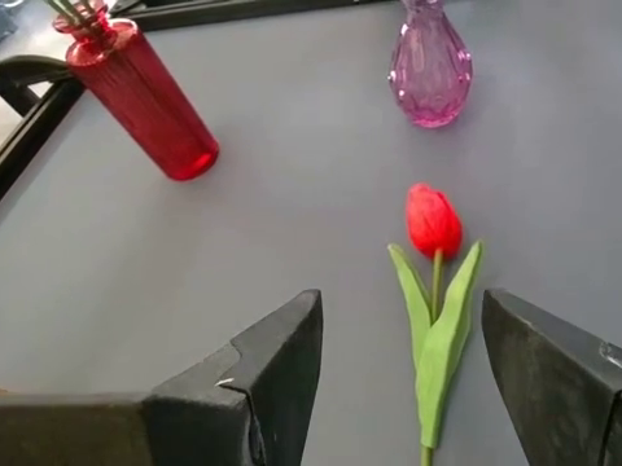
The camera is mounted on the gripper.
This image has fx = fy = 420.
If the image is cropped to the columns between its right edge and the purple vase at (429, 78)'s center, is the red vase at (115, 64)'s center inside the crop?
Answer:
no
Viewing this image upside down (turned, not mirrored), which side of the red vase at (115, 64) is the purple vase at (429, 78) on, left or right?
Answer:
left
